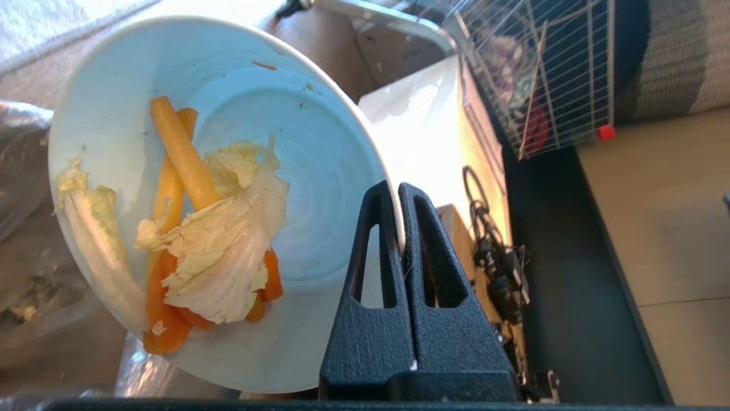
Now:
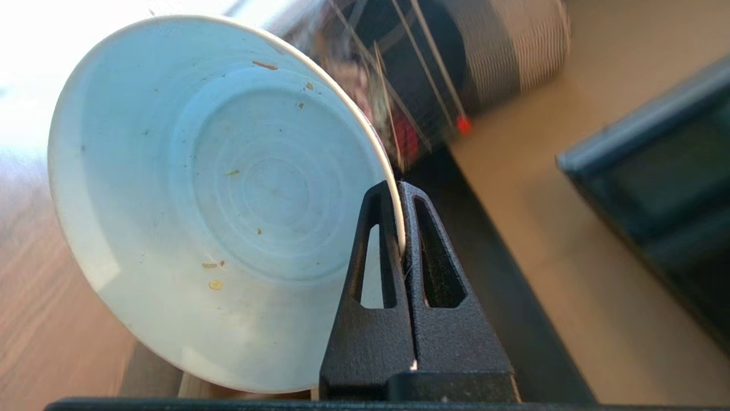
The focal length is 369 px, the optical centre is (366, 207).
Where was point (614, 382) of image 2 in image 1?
out of view
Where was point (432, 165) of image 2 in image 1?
[556, 167]
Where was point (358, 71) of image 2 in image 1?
[515, 43]
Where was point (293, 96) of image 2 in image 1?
moved
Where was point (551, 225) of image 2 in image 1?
[688, 264]
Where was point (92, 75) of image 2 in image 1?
moved
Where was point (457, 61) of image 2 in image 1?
[630, 58]
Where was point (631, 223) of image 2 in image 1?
out of view
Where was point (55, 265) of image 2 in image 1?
hidden
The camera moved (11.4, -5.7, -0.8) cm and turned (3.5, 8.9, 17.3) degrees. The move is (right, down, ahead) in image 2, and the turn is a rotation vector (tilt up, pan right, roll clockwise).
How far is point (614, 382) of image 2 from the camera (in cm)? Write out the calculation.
Match in image 1: out of view, so can't triangulate
Depth ≈ 59.6 cm
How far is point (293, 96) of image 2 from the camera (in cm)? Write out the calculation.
Match in image 1: it moved, so can't triangulate
Depth ≈ 14.2 cm
